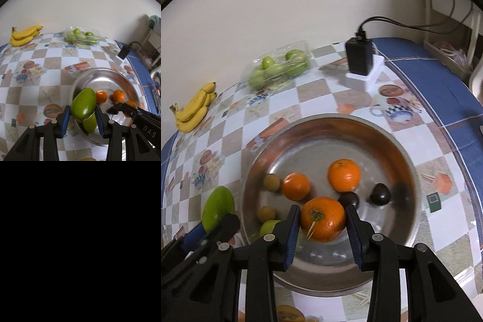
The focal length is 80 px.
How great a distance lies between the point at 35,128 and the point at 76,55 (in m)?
0.29

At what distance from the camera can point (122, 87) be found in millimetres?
248

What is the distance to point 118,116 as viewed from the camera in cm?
19.5

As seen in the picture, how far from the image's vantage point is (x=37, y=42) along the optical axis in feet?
1.07

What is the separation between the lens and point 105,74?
24.9 cm

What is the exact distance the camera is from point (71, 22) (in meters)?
0.37

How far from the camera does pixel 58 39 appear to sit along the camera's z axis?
1.168ft

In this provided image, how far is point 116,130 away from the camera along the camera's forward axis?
0.189ft

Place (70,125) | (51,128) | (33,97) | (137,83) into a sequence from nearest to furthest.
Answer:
1. (51,128)
2. (70,125)
3. (33,97)
4. (137,83)

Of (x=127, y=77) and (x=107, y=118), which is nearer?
(x=107, y=118)

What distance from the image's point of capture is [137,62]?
1.303 ft

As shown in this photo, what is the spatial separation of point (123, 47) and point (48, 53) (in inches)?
12.46

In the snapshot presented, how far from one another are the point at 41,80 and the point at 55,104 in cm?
9.3

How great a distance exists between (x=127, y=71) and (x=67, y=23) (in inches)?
17.16

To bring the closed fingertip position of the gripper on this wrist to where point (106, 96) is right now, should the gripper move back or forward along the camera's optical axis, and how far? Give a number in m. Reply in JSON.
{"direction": "forward", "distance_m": 0.067}

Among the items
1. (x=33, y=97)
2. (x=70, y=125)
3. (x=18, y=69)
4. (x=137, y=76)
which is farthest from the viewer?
(x=137, y=76)

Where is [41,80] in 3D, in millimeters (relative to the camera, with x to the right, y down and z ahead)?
(-125, -1, 219)

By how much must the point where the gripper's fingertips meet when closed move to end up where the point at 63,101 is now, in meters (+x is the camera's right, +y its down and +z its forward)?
(-0.047, 0.011, 0.071)

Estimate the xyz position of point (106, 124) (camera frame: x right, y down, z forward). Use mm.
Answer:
(29, 48, 70)

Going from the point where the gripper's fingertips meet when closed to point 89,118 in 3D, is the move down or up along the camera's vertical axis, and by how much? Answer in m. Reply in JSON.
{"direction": "down", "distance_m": 0.038}

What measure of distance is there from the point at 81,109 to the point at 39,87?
0.17m

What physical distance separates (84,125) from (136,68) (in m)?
0.42

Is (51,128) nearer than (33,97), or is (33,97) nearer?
(51,128)

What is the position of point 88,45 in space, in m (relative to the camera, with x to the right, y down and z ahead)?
(0.039, -0.181, 0.361)

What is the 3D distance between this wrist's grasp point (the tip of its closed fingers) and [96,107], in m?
0.03

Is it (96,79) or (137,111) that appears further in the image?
(96,79)

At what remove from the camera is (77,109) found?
98 millimetres
